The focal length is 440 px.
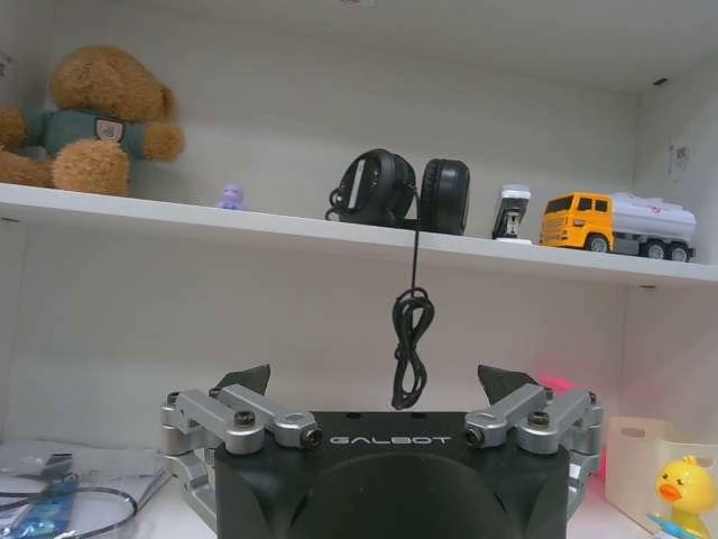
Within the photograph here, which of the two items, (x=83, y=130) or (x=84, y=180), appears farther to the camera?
(x=83, y=130)

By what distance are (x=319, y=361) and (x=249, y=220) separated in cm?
31.7

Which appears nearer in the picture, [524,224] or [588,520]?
[588,520]

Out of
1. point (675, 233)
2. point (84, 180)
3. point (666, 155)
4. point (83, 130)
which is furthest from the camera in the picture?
point (666, 155)

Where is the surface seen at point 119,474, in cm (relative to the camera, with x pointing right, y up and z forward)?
(-29.1, -25.1, 54.2)

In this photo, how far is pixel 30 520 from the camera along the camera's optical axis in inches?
16.40

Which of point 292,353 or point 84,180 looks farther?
point 292,353

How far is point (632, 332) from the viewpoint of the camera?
2.436 ft

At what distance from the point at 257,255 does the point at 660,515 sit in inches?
23.94

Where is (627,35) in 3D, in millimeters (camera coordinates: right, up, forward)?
(386, 335, 613)

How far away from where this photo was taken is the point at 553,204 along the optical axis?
0.602 metres

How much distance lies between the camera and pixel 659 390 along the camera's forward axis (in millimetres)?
679

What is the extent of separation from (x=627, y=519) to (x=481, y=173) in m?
0.543

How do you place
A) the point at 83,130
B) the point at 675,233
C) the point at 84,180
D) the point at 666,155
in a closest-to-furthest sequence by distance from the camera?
the point at 84,180, the point at 83,130, the point at 675,233, the point at 666,155

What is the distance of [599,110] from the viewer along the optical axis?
2.517 ft

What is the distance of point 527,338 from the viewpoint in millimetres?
737

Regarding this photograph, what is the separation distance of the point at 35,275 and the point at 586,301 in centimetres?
87.0

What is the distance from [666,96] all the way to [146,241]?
863 mm

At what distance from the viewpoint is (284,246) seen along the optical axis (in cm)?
60.5

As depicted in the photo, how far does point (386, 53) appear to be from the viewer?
71.0cm

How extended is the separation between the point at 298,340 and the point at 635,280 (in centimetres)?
49.2

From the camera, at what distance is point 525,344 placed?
736 mm

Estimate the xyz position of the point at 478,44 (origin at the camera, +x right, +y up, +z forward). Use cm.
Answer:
(19.1, 34.9, 66.6)
